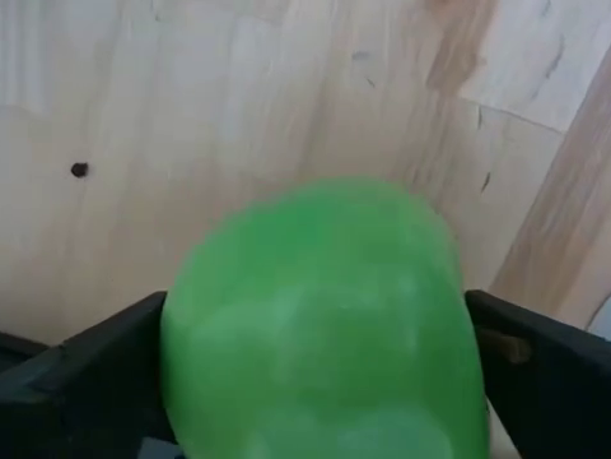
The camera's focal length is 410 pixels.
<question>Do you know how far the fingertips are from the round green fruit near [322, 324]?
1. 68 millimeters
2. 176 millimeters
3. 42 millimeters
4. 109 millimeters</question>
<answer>3.</answer>
